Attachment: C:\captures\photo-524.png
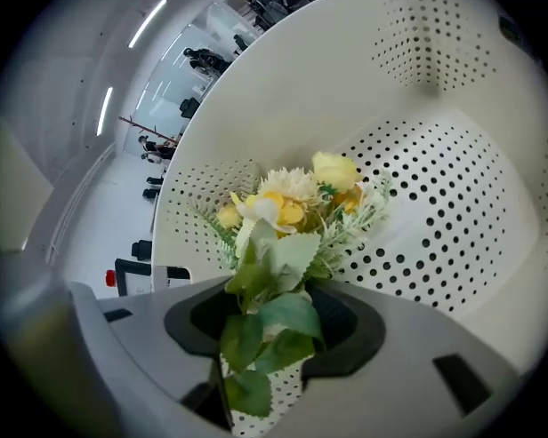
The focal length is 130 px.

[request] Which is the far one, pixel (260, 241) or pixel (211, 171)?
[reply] pixel (211, 171)
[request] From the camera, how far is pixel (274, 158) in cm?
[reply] roughly 13.5 cm
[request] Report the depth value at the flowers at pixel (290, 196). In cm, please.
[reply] roughly 10.5 cm
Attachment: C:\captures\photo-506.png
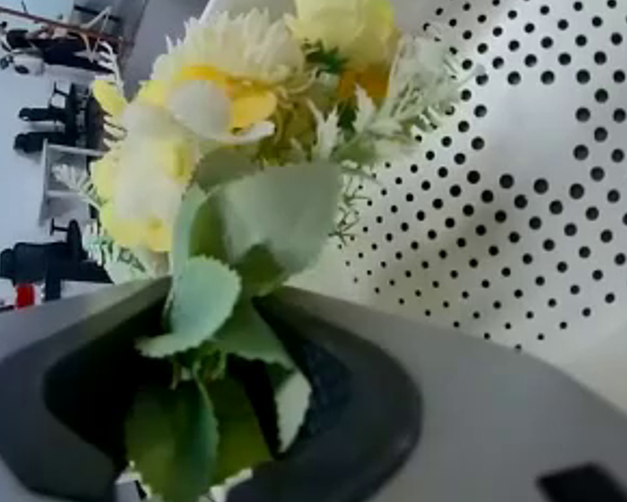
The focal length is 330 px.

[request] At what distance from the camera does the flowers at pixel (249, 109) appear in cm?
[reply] roughly 9.3 cm
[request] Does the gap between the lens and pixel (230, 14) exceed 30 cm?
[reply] no
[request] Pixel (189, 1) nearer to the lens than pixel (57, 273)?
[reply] no
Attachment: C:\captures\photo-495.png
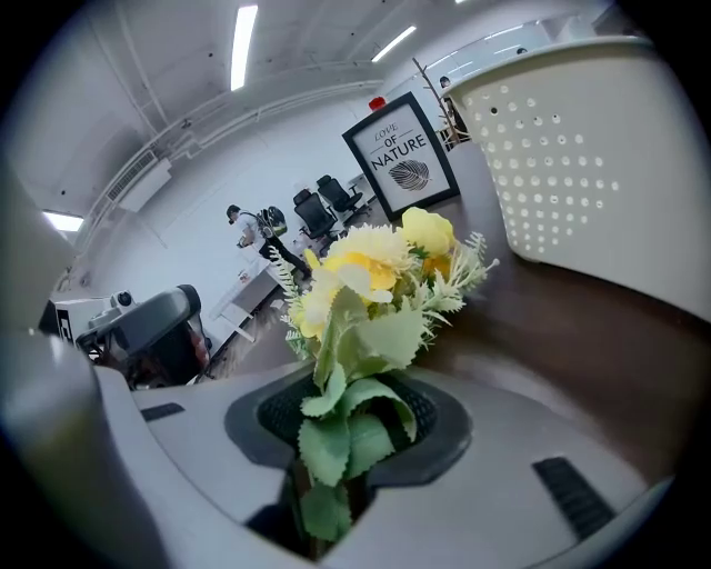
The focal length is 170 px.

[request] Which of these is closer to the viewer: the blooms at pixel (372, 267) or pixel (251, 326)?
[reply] the blooms at pixel (372, 267)
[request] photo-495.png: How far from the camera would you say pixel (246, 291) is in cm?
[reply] roughly 268.1 cm
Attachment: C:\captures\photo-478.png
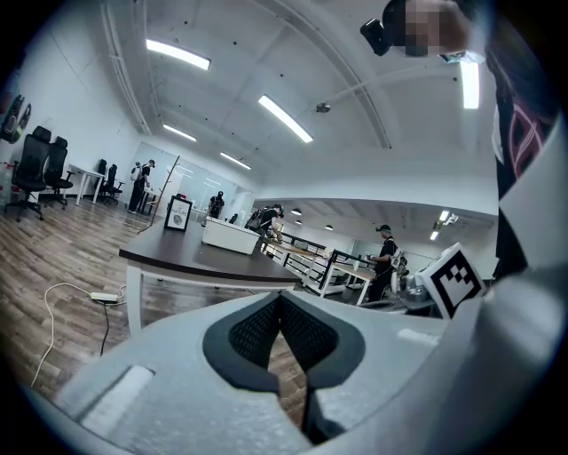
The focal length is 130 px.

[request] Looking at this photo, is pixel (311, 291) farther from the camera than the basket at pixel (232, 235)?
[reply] yes
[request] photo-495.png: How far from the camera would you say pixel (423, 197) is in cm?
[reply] roughly 29.4 cm
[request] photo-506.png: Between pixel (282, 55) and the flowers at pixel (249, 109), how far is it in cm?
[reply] roughly 2.2 cm
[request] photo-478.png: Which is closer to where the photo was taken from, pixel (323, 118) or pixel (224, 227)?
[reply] pixel (224, 227)
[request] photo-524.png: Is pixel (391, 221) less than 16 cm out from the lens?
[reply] yes
